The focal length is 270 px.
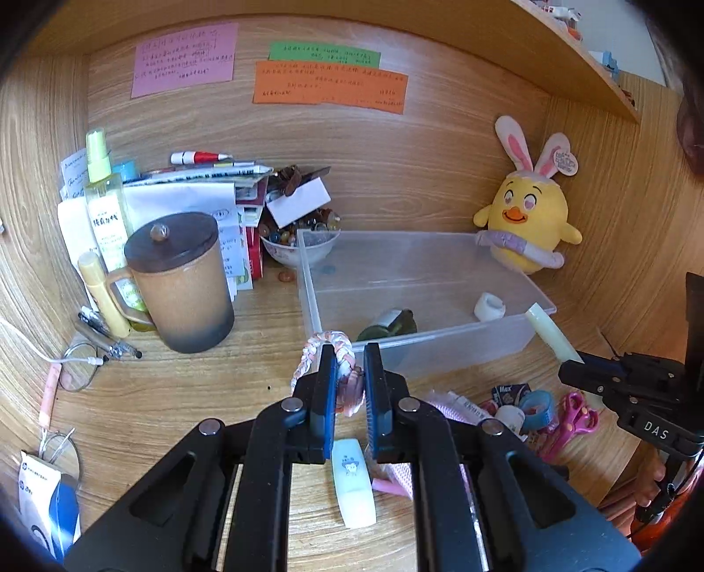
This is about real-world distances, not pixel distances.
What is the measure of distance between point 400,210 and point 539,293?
0.262 metres

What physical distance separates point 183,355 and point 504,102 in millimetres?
604

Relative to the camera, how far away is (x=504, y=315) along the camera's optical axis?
1.031 ft

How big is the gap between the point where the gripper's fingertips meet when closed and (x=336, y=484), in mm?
109

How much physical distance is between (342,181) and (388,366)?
0.927 ft

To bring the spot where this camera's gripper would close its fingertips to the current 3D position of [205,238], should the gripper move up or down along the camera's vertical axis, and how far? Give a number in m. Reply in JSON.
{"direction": "up", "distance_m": 0.071}

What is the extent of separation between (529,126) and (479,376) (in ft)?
1.561

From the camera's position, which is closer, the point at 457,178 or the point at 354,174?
the point at 354,174

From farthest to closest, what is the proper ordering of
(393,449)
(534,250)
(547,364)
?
1. (534,250)
2. (547,364)
3. (393,449)

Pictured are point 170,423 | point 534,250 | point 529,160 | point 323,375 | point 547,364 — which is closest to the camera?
point 323,375

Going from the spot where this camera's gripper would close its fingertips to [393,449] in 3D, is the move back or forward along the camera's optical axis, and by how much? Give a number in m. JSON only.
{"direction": "back", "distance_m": 0.063}

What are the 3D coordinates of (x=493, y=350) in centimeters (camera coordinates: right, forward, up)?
(14.9, 25.0, -7.0)

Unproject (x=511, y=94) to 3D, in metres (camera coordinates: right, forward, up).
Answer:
(0.287, 0.330, 0.341)

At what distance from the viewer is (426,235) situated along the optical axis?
324 millimetres

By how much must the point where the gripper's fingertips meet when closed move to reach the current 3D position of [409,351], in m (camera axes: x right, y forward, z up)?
(0.045, 0.067, -0.017)

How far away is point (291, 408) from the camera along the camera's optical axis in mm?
74

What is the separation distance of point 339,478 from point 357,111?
411 mm

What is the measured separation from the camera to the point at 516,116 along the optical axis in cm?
36.1

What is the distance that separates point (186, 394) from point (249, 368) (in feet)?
0.221

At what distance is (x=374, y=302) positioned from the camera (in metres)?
0.324

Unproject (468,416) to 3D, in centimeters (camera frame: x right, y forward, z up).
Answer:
(8.9, 17.3, -10.0)

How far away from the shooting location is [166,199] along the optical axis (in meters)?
0.196

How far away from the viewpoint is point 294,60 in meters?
0.251

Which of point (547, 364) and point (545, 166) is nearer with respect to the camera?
point (547, 364)

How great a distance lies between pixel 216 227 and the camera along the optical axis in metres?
0.203

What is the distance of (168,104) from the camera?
233mm

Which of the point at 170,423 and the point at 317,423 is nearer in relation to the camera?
the point at 317,423
